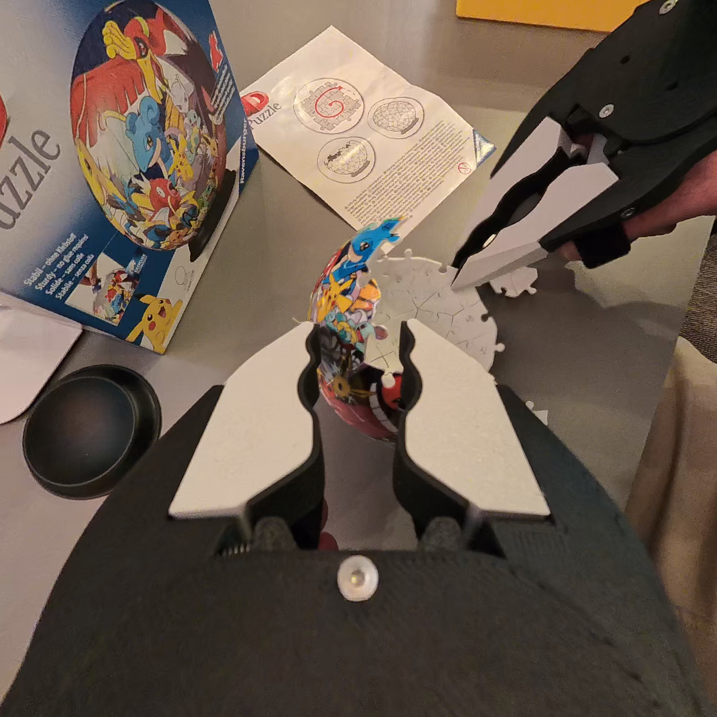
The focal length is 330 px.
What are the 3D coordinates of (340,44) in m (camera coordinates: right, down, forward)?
(-0.018, -0.307, 0.312)

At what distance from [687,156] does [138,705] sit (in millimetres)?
220

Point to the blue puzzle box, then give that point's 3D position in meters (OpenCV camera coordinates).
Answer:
[117, 150], at (-0.118, -0.102, 0.158)

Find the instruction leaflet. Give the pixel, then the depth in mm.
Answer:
[371,137], 288 mm

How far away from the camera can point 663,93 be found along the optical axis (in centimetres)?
13.6

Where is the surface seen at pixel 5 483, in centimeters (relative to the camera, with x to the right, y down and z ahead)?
(-23.9, 8.4, 22.5)

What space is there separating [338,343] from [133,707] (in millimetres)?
107

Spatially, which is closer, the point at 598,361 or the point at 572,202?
the point at 572,202

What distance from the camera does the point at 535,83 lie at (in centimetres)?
30.6

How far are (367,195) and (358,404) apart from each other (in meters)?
0.210

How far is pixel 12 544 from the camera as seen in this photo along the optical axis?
217mm

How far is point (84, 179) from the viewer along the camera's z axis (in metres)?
0.147

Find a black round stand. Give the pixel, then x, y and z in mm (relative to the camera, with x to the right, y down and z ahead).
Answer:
[87,429], at (-181, 47, 221)

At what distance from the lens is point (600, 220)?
153 mm

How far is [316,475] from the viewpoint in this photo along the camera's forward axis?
0.075 m

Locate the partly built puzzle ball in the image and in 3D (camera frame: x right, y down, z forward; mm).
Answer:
(341, 298), at (-7, -25, 135)

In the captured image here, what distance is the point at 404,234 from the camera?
270mm

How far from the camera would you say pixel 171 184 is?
0.648ft

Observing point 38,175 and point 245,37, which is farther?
point 245,37

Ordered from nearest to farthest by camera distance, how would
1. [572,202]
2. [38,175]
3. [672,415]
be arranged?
[38,175], [572,202], [672,415]

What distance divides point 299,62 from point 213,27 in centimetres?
15.1
